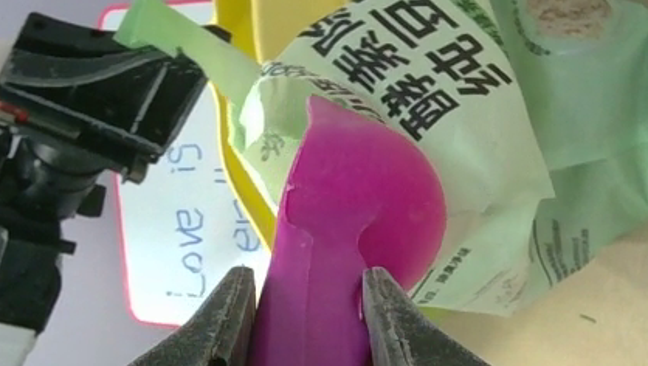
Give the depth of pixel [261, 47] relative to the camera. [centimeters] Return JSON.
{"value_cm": 47.0}
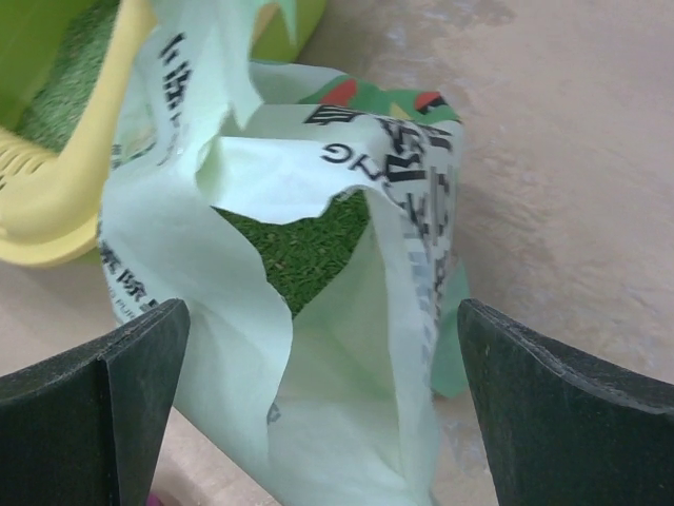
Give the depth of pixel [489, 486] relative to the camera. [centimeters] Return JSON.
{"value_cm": 25.1}
